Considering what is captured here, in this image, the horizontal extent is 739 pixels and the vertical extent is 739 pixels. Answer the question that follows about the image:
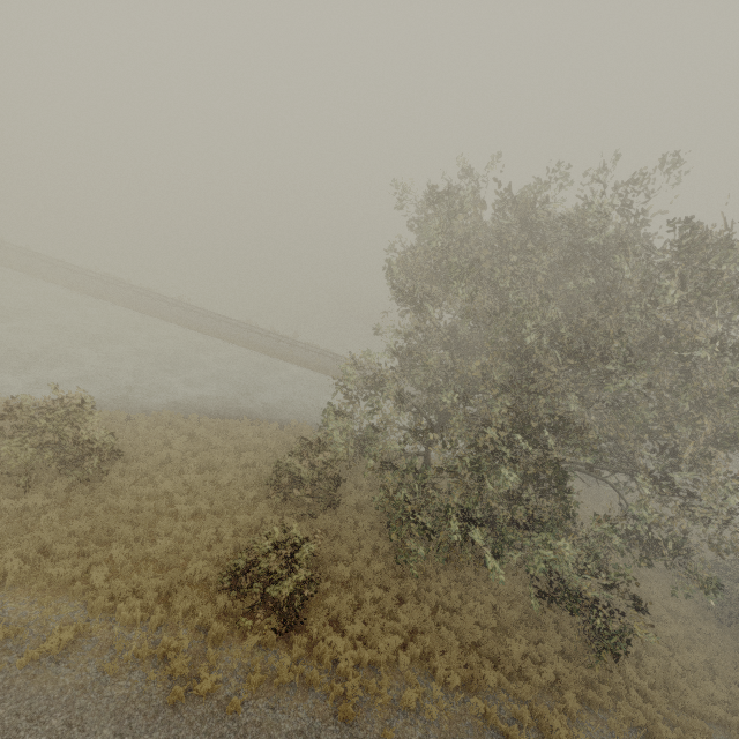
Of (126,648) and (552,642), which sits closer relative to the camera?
(126,648)

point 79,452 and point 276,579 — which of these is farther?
point 79,452

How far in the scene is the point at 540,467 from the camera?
451 inches

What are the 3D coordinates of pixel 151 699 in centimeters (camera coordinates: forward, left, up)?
(831, 490, -742)

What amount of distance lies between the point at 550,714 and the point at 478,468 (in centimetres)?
714

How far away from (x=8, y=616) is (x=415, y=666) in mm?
10749

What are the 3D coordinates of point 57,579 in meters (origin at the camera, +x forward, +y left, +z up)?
(9.98, 8.43, -5.66)

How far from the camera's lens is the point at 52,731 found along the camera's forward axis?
7332mm

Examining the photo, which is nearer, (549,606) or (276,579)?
(276,579)

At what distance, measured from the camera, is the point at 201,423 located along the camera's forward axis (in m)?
18.8

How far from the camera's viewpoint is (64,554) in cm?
1041

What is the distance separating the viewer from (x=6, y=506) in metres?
11.0

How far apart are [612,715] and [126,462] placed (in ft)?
63.8

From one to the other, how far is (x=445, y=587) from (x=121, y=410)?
662 inches

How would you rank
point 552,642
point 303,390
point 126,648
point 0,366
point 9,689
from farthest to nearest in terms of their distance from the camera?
1. point 303,390
2. point 0,366
3. point 552,642
4. point 126,648
5. point 9,689

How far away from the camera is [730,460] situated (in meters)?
11.2

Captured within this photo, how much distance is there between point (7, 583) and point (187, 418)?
34.1ft

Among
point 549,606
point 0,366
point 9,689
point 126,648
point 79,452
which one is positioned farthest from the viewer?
point 0,366

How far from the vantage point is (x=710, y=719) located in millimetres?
13133

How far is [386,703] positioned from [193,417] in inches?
565

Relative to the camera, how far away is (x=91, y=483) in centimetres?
1313

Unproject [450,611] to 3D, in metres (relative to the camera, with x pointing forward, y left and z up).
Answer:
(13.51, -2.98, -8.84)
